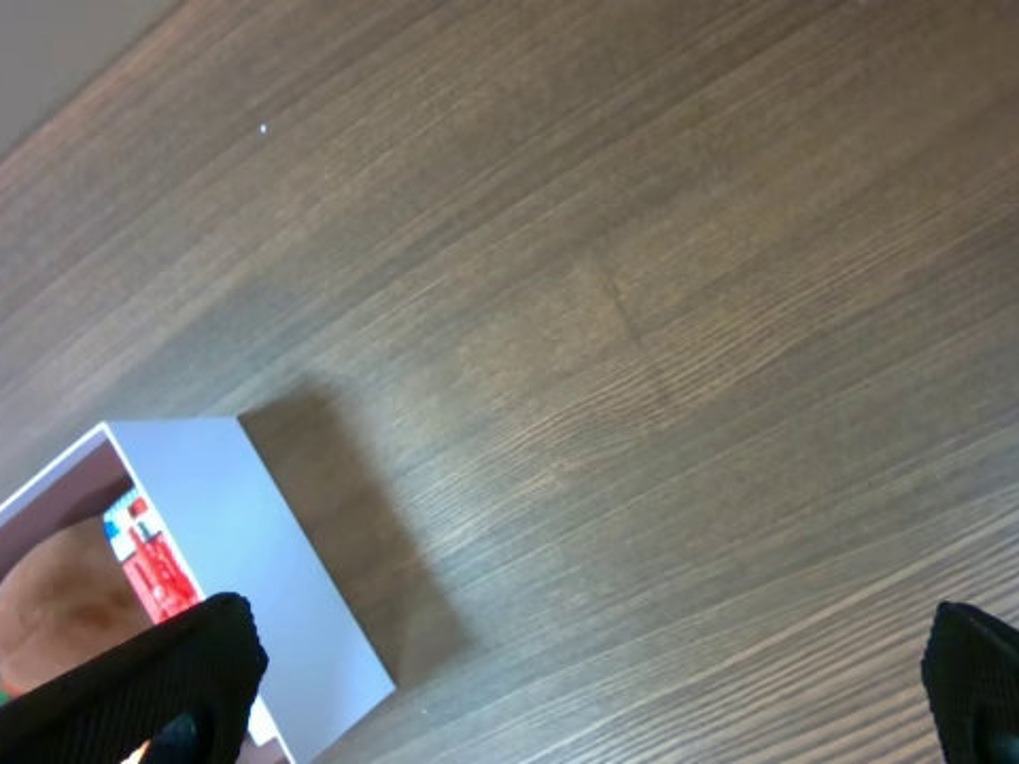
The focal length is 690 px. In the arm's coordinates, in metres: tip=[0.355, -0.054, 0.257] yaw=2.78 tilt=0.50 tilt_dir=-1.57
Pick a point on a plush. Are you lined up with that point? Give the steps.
Plush: pixel (66, 612)
Going straight down, the gripper lands at: (690, 464)
Gap right in the image ≈ -0.309 m
Gap up in the image ≈ -0.076 m
Image right, in the arm's axes = (cos(yaw), sin(yaw)) = (cos(2.78), sin(2.78)) = (-0.935, 0.354)
Image up, in the arm's axes = (-sin(yaw), cos(yaw)) = (-0.354, -0.935)
Move = gap right × image right + gap up × image up = -0.309 × (-0.935, 0.354) + (-0.076) × (-0.354, -0.935) = (0.316, -0.038) m
New position = tip + move = (0.355, -0.054) + (0.316, -0.038) = (0.671, -0.092) m
Distance to move = √(0.316² + (-0.038)²) = 0.318 m
Lined up (within 0.02 m)? 0.318 ≥ 0.02, so no
